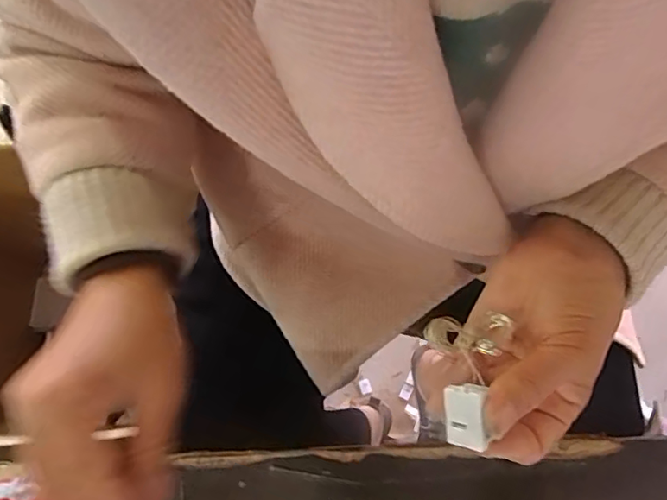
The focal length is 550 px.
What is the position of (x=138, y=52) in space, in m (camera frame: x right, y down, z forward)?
(-0.074, -0.077, 0.232)

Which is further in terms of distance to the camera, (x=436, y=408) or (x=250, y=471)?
(x=250, y=471)

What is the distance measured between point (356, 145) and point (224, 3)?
7.2 cm

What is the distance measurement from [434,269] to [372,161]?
0.19 metres

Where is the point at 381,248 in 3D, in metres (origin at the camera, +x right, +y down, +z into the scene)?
(0.040, 0.000, 0.423)

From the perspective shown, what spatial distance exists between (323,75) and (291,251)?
233 millimetres

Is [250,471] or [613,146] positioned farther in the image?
[250,471]

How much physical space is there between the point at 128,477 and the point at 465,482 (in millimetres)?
184

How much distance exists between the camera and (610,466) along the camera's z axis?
1.022 ft

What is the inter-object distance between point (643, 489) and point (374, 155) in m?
0.26

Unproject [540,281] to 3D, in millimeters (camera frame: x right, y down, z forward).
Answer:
(106, 17, 266)

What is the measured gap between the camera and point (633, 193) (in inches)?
10.99

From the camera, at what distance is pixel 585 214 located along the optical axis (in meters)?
0.28

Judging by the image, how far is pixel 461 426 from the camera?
237mm

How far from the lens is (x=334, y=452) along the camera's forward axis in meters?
0.34

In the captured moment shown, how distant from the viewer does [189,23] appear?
0.733 ft

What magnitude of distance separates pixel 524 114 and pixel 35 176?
0.899ft

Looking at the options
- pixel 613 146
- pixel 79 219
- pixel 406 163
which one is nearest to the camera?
pixel 406 163

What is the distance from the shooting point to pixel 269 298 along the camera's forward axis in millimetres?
431

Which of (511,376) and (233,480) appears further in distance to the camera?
(233,480)

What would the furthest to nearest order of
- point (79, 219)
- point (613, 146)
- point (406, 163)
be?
1. point (79, 219)
2. point (613, 146)
3. point (406, 163)

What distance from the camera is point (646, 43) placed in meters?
0.21

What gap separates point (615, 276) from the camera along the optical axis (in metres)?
0.26
